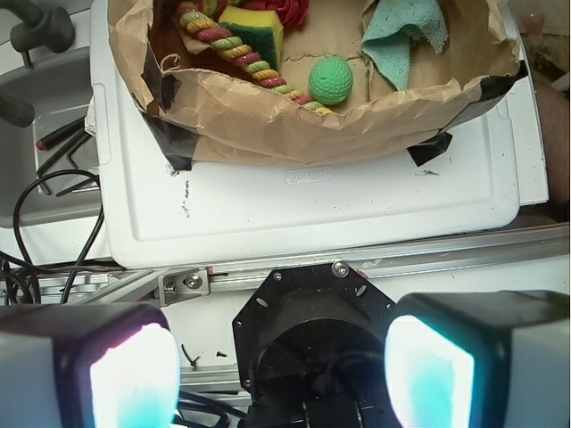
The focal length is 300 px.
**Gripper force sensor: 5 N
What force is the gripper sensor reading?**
5 N

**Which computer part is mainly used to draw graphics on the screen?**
The graphics card, or GPU

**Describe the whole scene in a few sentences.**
A brown paper bag with its top open sits on a white plastic lid or tray, holding a few soft items and a ball. Below it are a metal rail and a black mechanical part, with two brightly glowing gripper fingers at the bottom corners. On the left there is a grey bin with some tools in it, along with black cables.

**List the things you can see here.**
A paper bag, a green ball, a multicoloured rope, a yellow and green sponge, a blue-green cloth, something red, a white plastic surface, a grey bin with tools, black cables and a metal rail.

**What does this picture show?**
It shows a robot gripper's view of an open brown paper bag of small items resting on a white plastic surface.

**Tell me which of the spot at pixel 66,82 and the spot at pixel 346,182 is more distant from the lens.**
The spot at pixel 66,82

